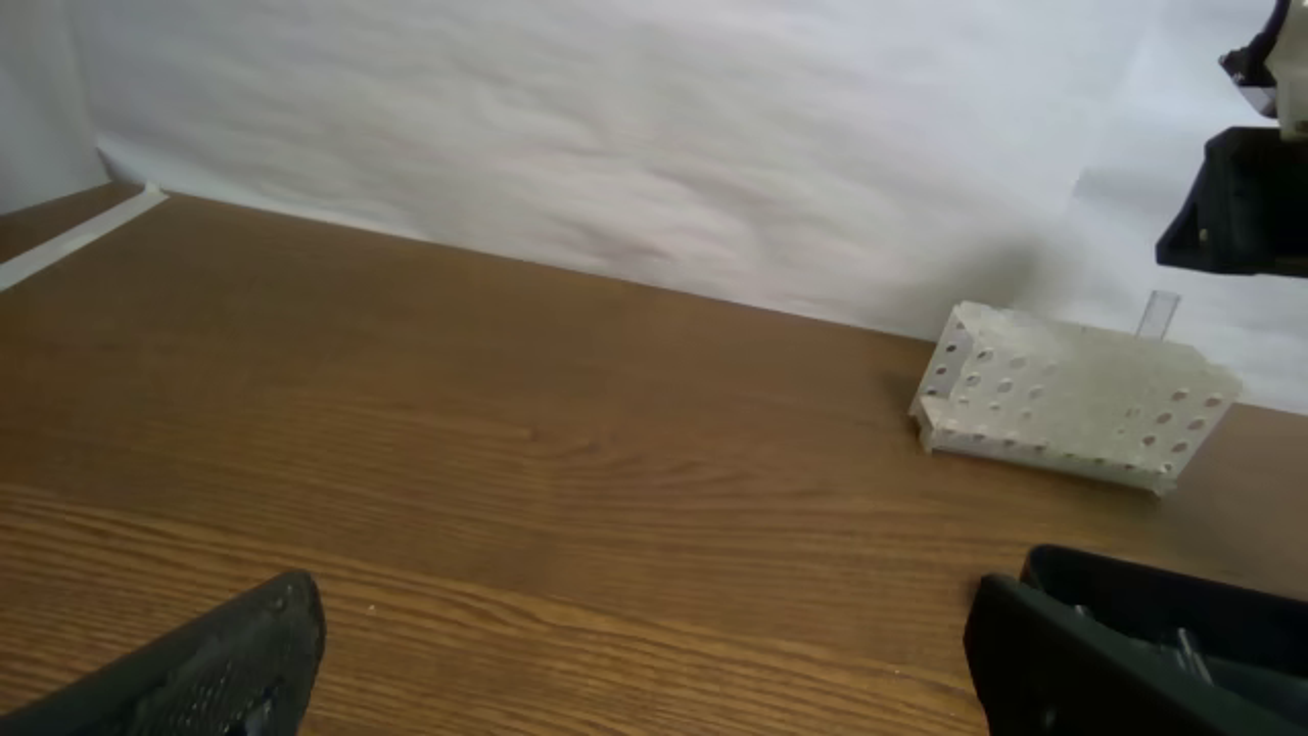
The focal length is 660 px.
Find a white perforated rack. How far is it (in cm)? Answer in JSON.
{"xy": [1092, 401], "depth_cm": 44.9}
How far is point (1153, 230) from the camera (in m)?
0.568
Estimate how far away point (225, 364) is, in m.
0.429
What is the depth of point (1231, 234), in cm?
32.4
